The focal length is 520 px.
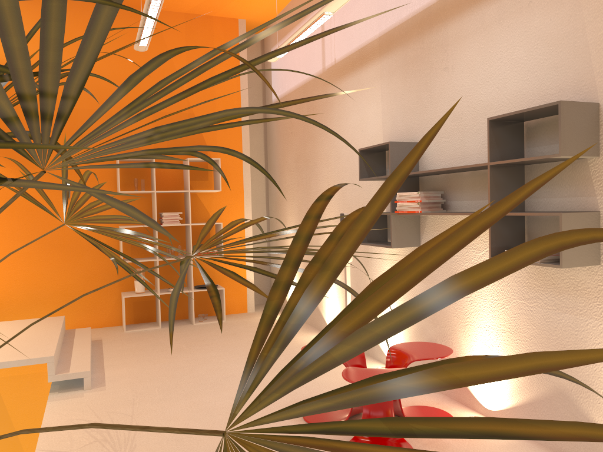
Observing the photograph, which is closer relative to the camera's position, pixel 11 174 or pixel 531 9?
pixel 531 9

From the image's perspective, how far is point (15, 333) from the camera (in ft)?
15.6

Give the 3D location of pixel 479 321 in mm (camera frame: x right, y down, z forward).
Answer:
(1152, 617, 3388)

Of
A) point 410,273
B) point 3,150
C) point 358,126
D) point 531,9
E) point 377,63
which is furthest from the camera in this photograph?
point 3,150

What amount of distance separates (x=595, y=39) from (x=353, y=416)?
8.44ft

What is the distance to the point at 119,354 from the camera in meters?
5.06

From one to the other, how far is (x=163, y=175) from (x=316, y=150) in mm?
2033

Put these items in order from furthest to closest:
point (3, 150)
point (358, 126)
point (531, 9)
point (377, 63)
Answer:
1. point (3, 150)
2. point (358, 126)
3. point (377, 63)
4. point (531, 9)

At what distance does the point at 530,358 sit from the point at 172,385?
12.8 ft

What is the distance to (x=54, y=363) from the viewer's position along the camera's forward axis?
3981 mm

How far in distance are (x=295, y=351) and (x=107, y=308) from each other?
2610 millimetres

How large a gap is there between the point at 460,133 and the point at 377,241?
1231mm

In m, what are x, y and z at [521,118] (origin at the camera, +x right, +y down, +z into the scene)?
(1.19, -0.59, 2.83)

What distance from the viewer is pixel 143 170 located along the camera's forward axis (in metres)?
6.39

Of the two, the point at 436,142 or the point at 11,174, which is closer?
the point at 436,142

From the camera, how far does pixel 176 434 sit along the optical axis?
3219 mm

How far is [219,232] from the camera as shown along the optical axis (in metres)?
1.59

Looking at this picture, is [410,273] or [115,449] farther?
[115,449]

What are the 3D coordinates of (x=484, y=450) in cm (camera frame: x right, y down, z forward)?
(102, 125, 290)

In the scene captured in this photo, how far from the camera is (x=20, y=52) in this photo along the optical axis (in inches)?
26.5

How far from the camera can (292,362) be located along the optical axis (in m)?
0.70

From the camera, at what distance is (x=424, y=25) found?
12.5 feet

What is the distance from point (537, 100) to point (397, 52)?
5.08ft
